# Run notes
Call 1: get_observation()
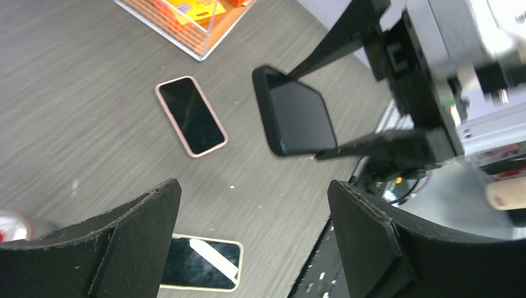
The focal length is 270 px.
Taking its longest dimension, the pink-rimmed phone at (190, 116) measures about 5.9 inches.
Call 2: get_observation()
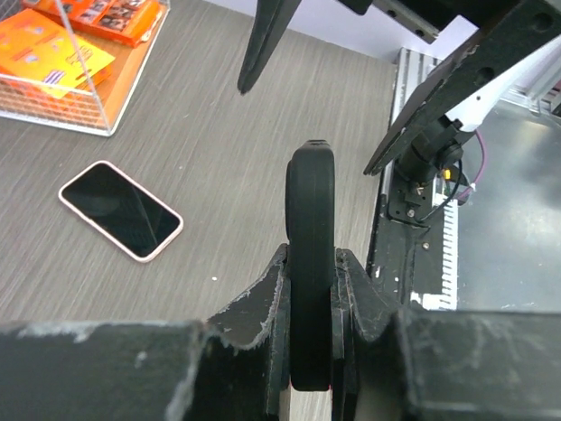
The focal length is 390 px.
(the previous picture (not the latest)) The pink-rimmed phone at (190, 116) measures 3.0 inches across.
